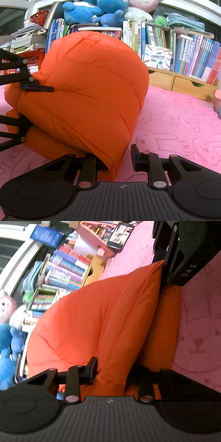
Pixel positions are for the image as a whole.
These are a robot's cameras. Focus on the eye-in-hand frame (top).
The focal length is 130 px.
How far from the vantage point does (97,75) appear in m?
0.158

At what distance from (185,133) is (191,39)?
44.0cm

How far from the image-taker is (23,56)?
1.715 ft

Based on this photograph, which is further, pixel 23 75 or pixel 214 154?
pixel 214 154

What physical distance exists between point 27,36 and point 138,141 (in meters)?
0.647

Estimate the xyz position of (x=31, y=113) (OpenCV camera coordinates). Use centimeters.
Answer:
(-9.6, 0.2, 13.2)

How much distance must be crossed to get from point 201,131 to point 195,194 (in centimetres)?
26.3

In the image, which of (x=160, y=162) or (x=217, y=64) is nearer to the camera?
(x=160, y=162)

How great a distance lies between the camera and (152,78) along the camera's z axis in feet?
1.618

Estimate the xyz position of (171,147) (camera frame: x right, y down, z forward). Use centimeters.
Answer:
(10.1, 6.1, 18.9)

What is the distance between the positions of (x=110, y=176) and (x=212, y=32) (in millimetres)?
892

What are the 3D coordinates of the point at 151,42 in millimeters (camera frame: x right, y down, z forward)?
(179, -310, 499)

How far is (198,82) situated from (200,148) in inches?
15.57

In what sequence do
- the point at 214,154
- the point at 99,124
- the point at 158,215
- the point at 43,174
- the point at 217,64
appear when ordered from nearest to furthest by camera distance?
the point at 158,215 < the point at 43,174 < the point at 99,124 < the point at 214,154 < the point at 217,64

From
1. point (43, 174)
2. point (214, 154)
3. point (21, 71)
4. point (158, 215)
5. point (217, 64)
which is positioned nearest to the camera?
point (158, 215)

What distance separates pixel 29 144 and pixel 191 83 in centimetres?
57.3

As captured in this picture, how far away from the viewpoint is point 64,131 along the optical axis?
0.374 ft

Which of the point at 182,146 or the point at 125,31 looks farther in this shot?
the point at 125,31

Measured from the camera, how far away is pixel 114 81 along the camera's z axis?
6.25 inches

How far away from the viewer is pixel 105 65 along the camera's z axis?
17.0 cm

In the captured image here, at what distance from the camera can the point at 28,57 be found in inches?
20.55

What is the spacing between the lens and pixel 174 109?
331mm

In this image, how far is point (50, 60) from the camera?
19.3 cm
